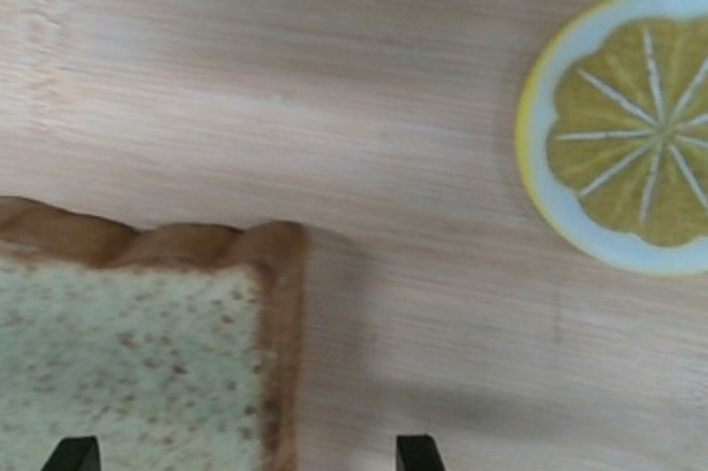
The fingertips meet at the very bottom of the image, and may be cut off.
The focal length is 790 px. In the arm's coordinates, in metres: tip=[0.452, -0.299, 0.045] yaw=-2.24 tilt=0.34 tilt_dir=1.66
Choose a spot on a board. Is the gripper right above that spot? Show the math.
Board: at (126, 67)
Going straight down, the gripper lands at: (271, 416)
Error right in the picture ≈ -0.036 m
Error up in the picture ≈ 0.076 m
Picture right, in the arm's axes = (cos(yaw), sin(yaw)) = (cos(-2.24), sin(-2.24)) = (-0.620, -0.784)
Picture up, in the arm's axes = (-sin(yaw), cos(yaw)) = (0.784, -0.620)
Move = error right × picture right + error up × picture up = -0.036 × (-0.620, -0.784) + 0.076 × (0.784, -0.620) = (0.082, -0.019) m
Goal = tip + move = (0.452, -0.299) + (0.082, -0.019) = (0.534, -0.318) m
Length of the move = √(0.082² + (-0.019)²) = 0.084 m
Lined up (within 0.02 m)? 0.084 ≥ 0.02, so no
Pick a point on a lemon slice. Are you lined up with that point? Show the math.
Lemon slice: at (680, 128)
Going straight down, the gripper lands at: (271, 416)
Error right in the picture ≈ 0.080 m
Error up in the picture ≈ 0.070 m
Picture right, in the arm's axes = (cos(yaw), sin(yaw)) = (cos(-2.24), sin(-2.24)) = (-0.620, -0.784)
Picture up, in the arm's axes = (-sin(yaw), cos(yaw)) = (0.784, -0.620)
Move = error right × picture right + error up × picture up = 0.080 × (-0.620, -0.784) + 0.070 × (0.784, -0.620) = (0.005, -0.106) m
Goal = tip + move = (0.452, -0.299) + (0.005, -0.106) = (0.457, -0.405) m
Length of the move = √(0.005² + (-0.106)²) = 0.106 m
Lined up (within 0.02 m)? 0.106 ≥ 0.02, so no
